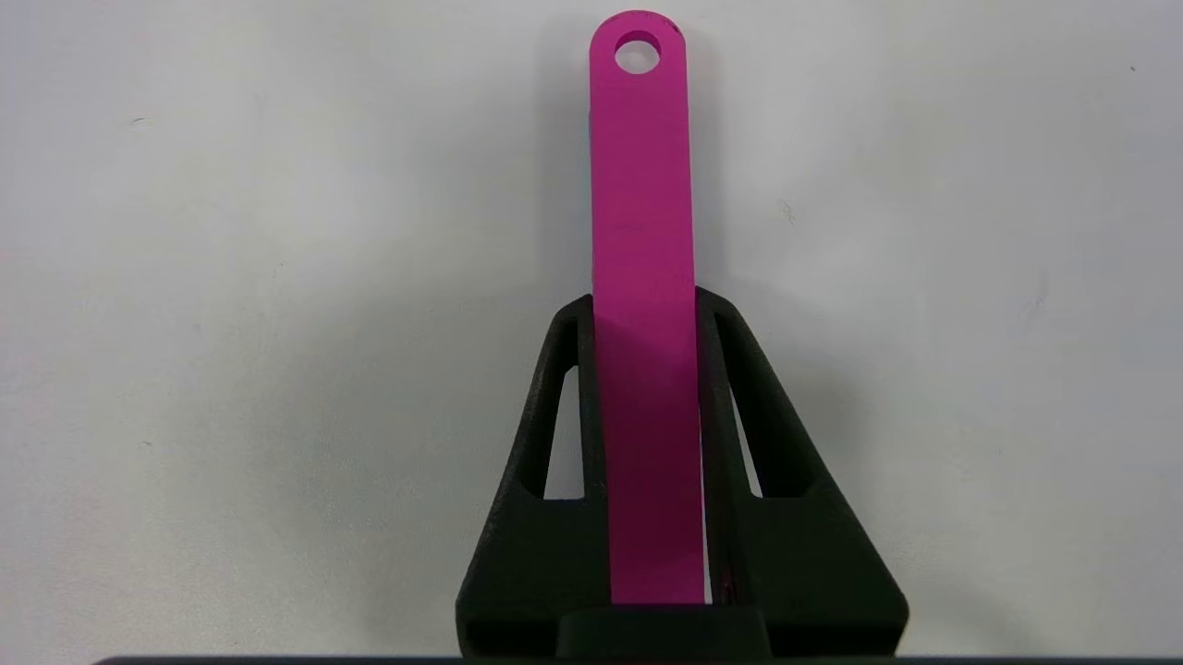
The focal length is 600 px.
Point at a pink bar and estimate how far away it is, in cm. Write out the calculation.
Location: (642, 236)
Edge pixels: (594, 309), (694, 306)
Size in the image = sqrt((694 - 594)**2 + (309 - 306)**2) = 100 px
Actual size ~ 1.9 cm
Distance = focal length * actual size / size in the image = 600 * 1.9 / 100 = 11.4 cm
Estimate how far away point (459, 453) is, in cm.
12.6
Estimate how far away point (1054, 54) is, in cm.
14.7
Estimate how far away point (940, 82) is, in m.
0.144
